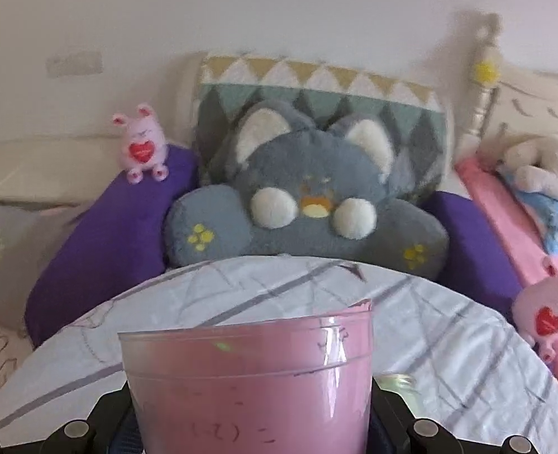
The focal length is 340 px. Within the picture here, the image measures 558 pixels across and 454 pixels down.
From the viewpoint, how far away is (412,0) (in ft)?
2.586

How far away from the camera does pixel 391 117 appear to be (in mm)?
841

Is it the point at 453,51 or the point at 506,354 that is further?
the point at 453,51

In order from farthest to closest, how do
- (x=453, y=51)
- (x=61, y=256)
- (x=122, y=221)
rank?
(x=453, y=51) > (x=122, y=221) > (x=61, y=256)

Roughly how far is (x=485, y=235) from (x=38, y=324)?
0.908m

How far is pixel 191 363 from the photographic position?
6.5 centimetres

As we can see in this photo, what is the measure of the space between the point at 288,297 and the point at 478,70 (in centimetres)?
95.9

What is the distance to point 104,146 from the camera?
1.073 m

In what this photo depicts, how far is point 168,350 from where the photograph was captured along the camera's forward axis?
67 millimetres

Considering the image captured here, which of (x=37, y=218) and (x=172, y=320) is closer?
(x=172, y=320)

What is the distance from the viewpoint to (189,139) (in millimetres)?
872

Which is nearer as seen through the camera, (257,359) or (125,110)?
(257,359)

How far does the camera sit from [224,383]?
64 mm

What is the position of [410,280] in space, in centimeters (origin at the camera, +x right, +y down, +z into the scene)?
(13.9, 5.3, 34.0)

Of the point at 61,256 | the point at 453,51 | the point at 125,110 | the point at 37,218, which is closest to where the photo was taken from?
the point at 61,256

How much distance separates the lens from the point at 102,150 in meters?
1.057

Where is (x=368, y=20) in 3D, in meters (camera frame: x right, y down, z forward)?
(0.267, -0.601, 0.847)

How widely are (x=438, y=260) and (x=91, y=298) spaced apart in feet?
2.234

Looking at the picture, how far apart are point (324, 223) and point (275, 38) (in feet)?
1.887

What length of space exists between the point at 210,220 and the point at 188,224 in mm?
47

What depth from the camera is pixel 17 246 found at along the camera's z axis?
2.240 ft

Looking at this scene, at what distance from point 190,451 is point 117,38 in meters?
1.186

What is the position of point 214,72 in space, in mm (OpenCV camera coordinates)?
(-161, -414, 843)
